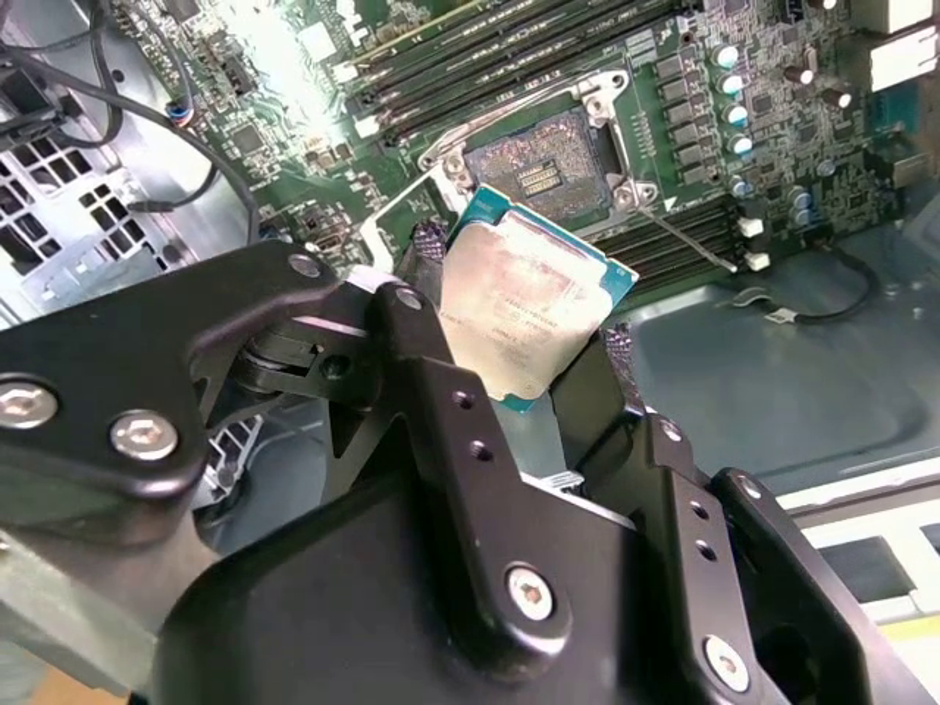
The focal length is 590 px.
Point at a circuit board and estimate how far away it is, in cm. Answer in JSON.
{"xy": [357, 110], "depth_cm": 25.1}
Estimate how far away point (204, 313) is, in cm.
8.2
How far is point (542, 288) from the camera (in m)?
0.140
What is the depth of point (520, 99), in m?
0.261
